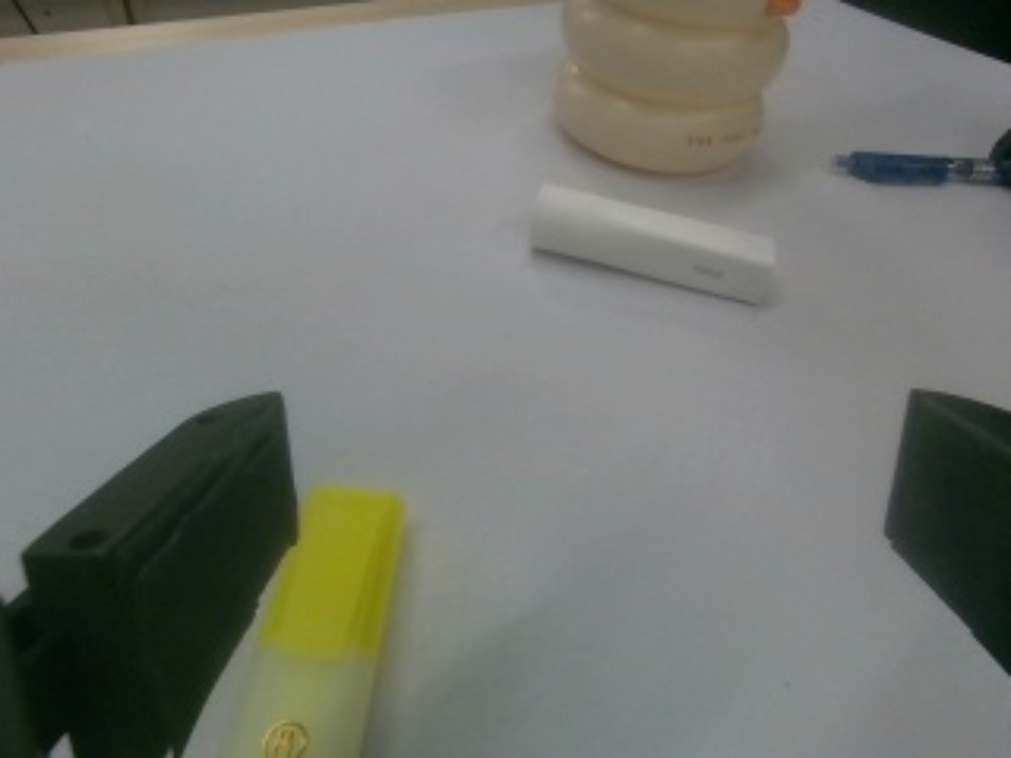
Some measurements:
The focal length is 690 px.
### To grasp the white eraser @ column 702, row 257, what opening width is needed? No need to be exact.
Close to 2 cm.

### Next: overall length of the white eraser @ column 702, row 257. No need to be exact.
Estimated 9 cm.

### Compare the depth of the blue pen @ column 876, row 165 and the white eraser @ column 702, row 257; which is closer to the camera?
The white eraser sits closer.

